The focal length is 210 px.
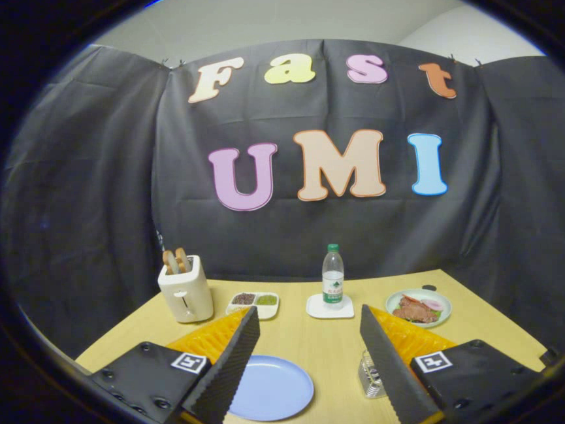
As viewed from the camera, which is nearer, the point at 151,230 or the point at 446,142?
the point at 446,142

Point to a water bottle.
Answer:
[334,276]

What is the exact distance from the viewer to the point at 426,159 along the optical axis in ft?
2.26

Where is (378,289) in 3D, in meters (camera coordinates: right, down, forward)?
(0.321, 0.301, 0.631)

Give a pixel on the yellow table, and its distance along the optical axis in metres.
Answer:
[324, 348], 0.385 metres

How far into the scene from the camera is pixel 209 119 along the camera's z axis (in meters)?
0.84

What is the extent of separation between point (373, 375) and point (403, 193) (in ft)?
2.35

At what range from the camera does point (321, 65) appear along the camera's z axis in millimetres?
727

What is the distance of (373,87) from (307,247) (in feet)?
2.71

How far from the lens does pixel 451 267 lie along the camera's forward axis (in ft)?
2.25

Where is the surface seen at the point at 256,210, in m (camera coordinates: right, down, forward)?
(-0.104, -0.007, 0.838)

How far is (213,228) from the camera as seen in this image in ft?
2.89

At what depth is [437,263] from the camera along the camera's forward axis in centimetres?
70.2

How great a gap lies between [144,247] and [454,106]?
5.432ft

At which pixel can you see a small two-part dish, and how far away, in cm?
(255, 298), 62.8 cm

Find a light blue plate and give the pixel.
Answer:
(275, 387)

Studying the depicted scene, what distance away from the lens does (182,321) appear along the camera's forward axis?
1.646 ft

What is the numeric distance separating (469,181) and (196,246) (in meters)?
1.24

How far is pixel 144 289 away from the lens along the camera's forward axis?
0.85m

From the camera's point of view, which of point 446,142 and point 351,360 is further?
point 446,142

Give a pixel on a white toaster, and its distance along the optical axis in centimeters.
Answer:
(185, 293), 49.7 centimeters

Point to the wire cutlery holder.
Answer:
(371, 374)

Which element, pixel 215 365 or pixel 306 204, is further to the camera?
pixel 306 204
